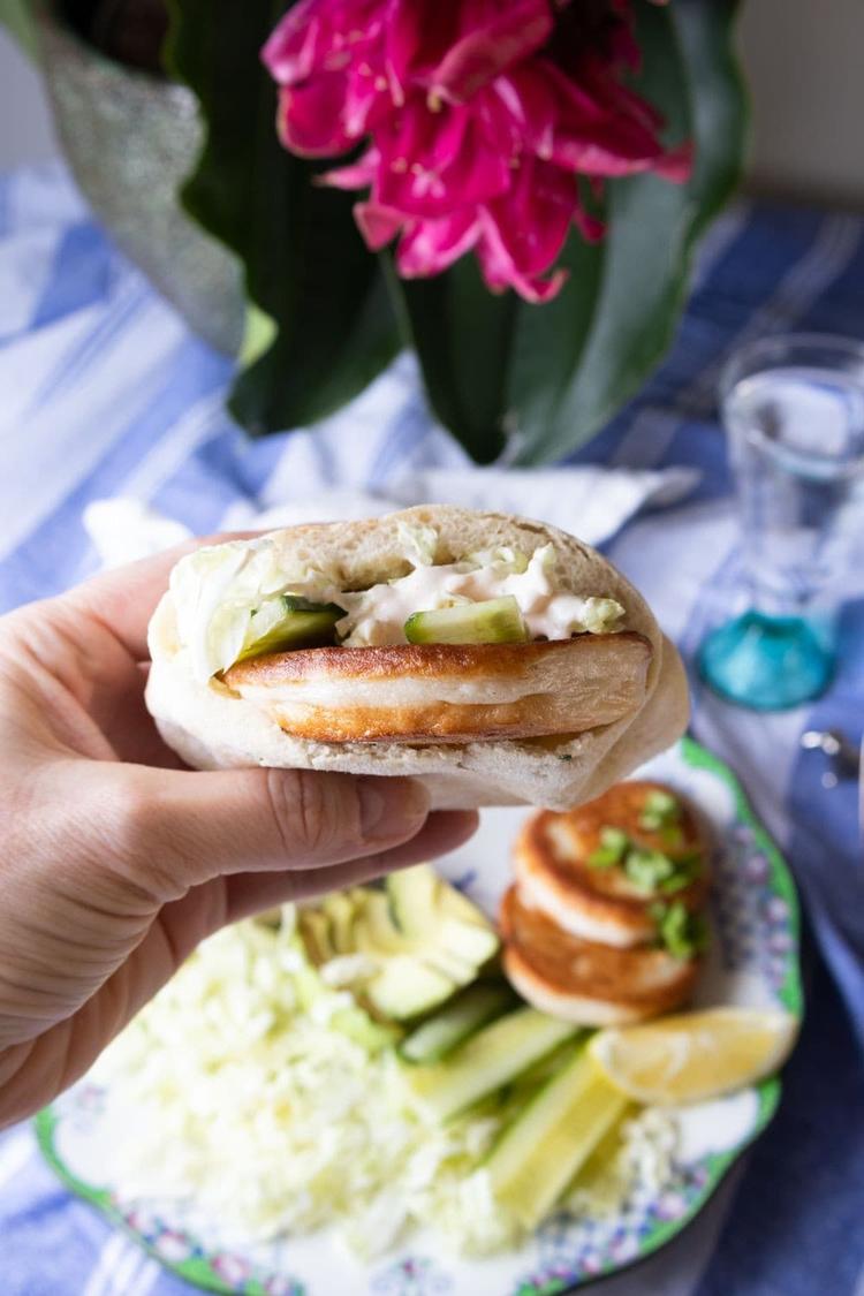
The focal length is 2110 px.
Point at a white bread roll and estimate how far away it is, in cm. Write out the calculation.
Location: (430, 758)
Edges: (150, 673), (683, 684)
Size in pixels = √((683 − 150)² + (684 − 673)²) = 533 px
Physical size ≈ 12.4 cm
Distance from the camera = focal length × physical size ÷ size in pixels = 2110 × 12.4 ÷ 533 = 49.1 cm
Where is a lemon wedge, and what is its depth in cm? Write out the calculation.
Location: (695, 1053)
Edges: (599, 1066), (793, 1039)
Size in pixels = √((793 − 599)² + (1066 − 1039)²) = 196 px
Physical size ≈ 5.6 cm
Distance from the camera = focal length × physical size ÷ size in pixels = 2110 × 5.6 ÷ 196 = 60.3 cm
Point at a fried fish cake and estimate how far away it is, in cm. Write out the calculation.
Location: (612, 881)
Edges: (518, 884), (707, 842)
Size in pixels = √((707 − 518)² + (884 − 842)²) = 194 px
Physical size ≈ 6.0 cm
Distance from the camera = focal length × physical size ÷ size in pixels = 2110 × 6.0 ÷ 194 = 65.3 cm
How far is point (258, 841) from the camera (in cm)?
50.5
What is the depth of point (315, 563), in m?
0.487
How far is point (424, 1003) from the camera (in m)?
0.625
